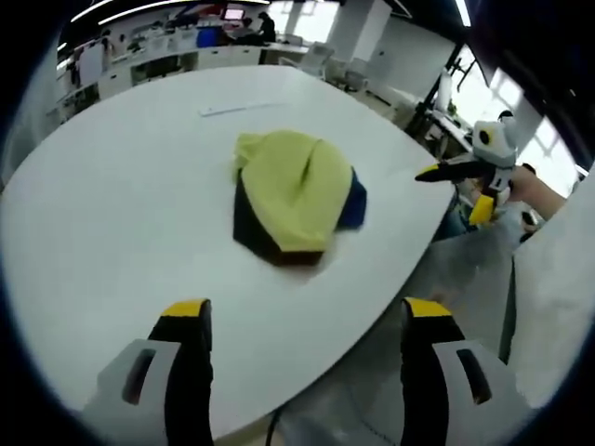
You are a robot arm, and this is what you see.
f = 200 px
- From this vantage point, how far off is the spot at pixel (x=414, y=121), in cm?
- 84.0 centimeters.
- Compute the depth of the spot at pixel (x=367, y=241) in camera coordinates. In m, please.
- 0.314 meters.
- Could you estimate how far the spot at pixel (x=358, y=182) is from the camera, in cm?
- 31.8 centimeters.
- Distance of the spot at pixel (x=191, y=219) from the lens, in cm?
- 25.1 centimeters.
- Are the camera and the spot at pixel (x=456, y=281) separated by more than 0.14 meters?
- Yes.
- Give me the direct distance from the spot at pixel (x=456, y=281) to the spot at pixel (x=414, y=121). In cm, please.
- 90.4 centimeters.
